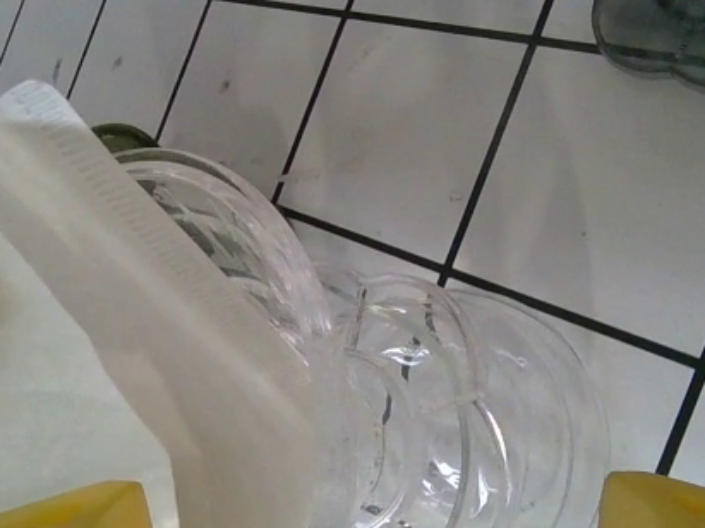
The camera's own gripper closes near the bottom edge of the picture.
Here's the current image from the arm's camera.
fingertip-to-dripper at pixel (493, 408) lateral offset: right by 48mm
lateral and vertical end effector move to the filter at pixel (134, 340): left by 36mm, up by 15mm
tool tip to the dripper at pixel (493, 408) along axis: 134mm
